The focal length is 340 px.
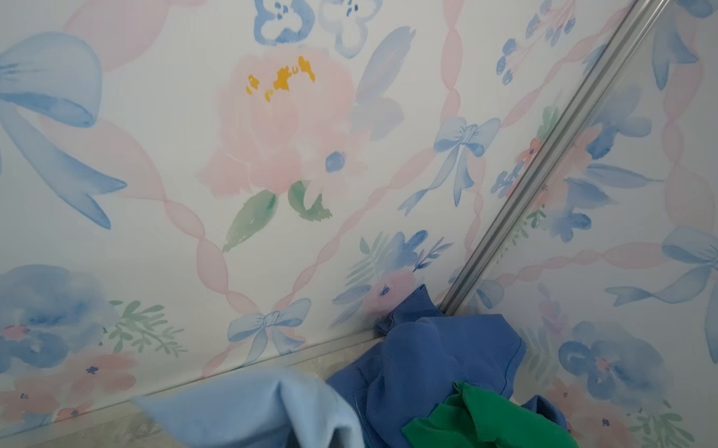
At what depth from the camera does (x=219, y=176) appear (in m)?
0.344

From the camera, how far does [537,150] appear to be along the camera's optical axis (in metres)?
0.715

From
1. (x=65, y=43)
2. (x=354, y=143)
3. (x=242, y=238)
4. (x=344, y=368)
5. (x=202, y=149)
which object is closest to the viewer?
(x=65, y=43)

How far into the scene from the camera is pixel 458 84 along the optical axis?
48.8 centimetres

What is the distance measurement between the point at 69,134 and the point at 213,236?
6.51 inches

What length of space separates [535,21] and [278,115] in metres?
0.384

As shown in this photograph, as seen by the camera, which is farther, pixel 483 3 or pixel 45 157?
pixel 483 3

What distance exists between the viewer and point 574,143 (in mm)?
700

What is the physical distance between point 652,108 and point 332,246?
1.816 ft

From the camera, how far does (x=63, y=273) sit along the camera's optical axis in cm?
29.0

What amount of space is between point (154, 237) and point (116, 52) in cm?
16.6

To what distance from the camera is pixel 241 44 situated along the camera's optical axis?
11.56 inches

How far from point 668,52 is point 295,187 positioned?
0.616m

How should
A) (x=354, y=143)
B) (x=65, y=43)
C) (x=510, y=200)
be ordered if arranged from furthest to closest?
(x=510, y=200)
(x=354, y=143)
(x=65, y=43)

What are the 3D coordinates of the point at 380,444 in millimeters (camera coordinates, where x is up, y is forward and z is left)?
(-292, 471, -28)

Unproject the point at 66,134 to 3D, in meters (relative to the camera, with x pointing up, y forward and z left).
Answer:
(0.066, 0.243, 0.231)

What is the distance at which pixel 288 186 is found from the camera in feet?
1.331

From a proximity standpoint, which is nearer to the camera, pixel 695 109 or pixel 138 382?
pixel 138 382

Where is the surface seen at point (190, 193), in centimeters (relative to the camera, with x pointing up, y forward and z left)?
(2.9, 33.3, 17.5)

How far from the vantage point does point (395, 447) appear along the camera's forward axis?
0.453 m

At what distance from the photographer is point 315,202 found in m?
0.446

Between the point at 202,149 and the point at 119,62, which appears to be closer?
the point at 119,62

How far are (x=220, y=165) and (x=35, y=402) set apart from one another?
0.337m
